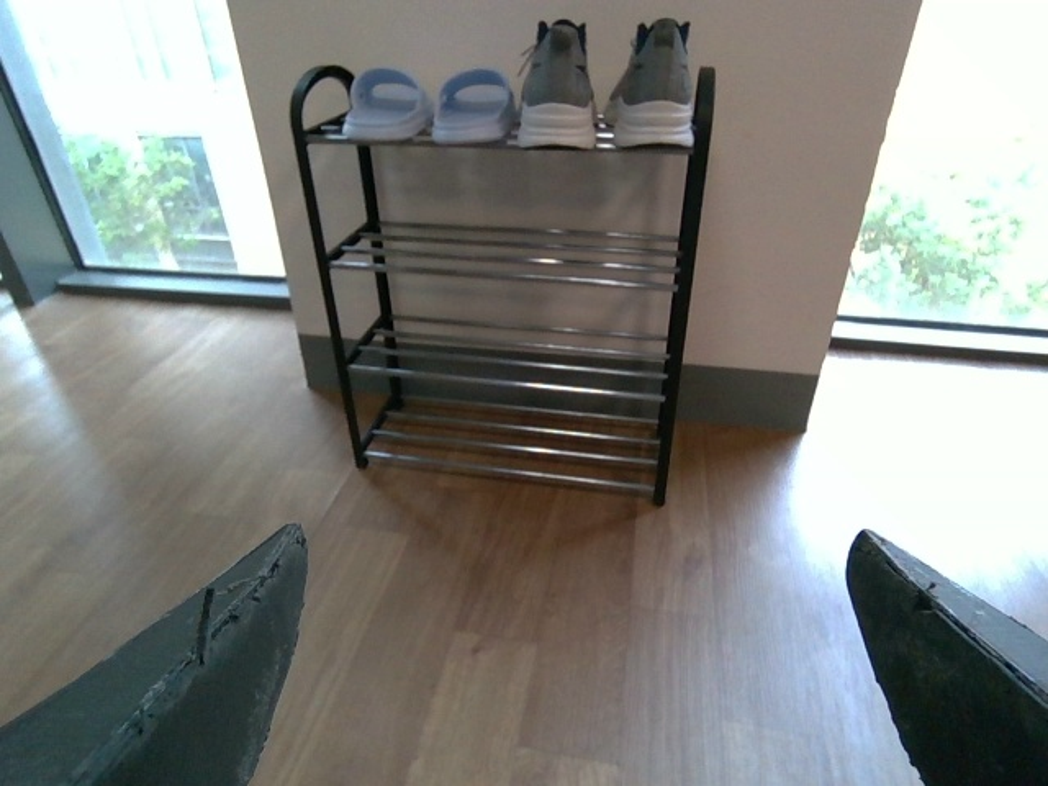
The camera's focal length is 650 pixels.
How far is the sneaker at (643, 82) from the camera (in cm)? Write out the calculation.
Actual span: about 8.0 cm
Edges: (619, 82), (690, 82)
Span in pixels = 690 - 619 = 71 px
Depth = focal length * actual span / span in pixels = 650 * 8.0 / 71 = 73.2 cm
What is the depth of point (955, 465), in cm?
106.3
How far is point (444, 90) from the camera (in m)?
0.80
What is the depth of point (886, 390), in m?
1.26
